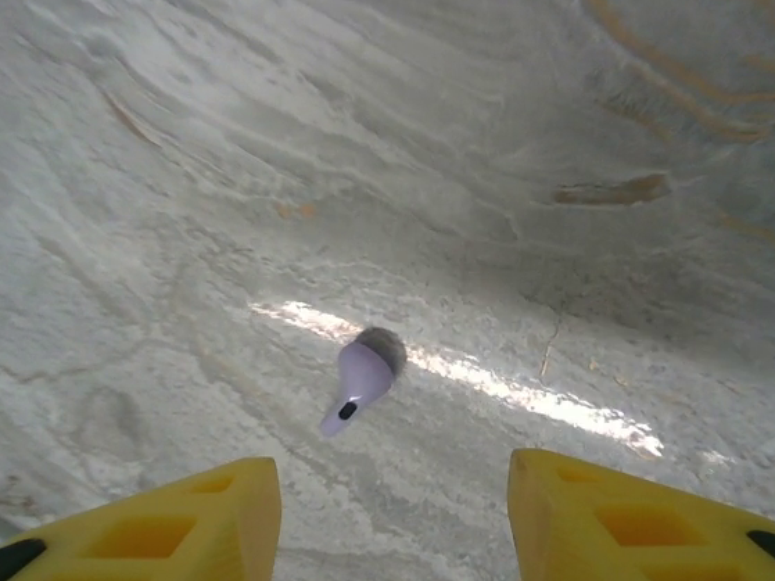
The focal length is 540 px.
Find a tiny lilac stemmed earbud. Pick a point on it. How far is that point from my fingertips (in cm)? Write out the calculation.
Where the fingertips would meet: pixel (393, 478), depth ≈ 9.3 cm
Tiny lilac stemmed earbud: pixel (375, 357), depth ≈ 14.5 cm
Forward = object depth - fingertip depth = 14.5 - 9.3 = 5.2 cm
Right of the fingertips ≈ -0.4 cm
Down from the fingertips ≈ -1.3 cm
Total distance = sqrt(forward^2 + right^2 + down^2) = sqrt(5.2^2 + (-0.4)^2 + (-1.3)^2) = 5.4 cm
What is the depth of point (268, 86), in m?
0.144
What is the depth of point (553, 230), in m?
0.129
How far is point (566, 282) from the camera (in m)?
0.130
